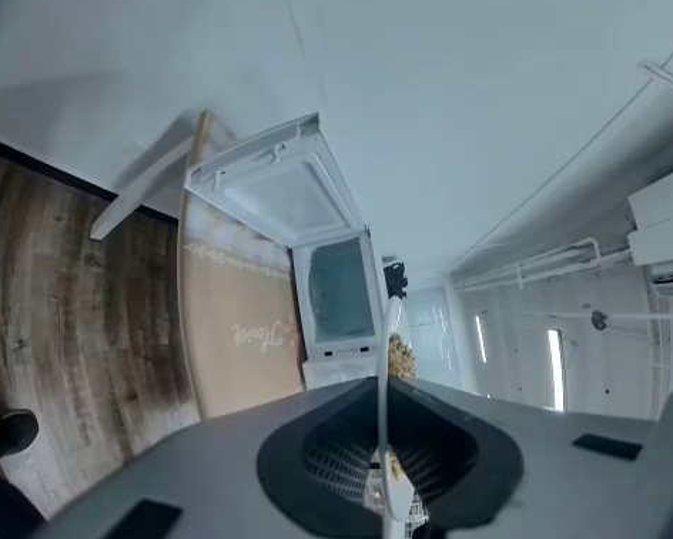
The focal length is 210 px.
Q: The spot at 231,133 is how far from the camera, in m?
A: About 0.460 m.
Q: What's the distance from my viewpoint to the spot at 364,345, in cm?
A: Depth: 54.7 cm.
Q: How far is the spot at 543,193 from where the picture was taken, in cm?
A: The depth is 104.5 cm.
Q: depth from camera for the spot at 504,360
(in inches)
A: Around 169.6 in.
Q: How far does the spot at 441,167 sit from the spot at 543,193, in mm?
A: Straight line: 996 mm.
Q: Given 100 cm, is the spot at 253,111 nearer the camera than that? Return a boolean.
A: true
